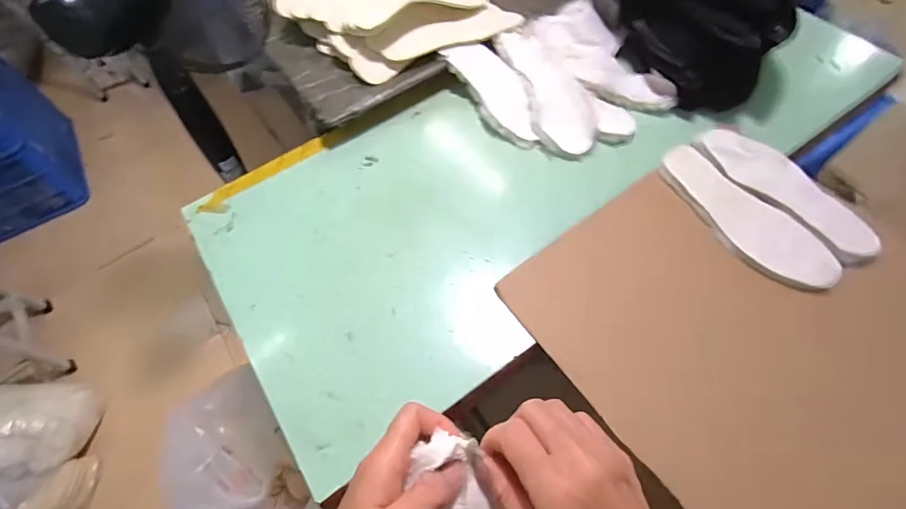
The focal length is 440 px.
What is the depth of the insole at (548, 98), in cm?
75.3
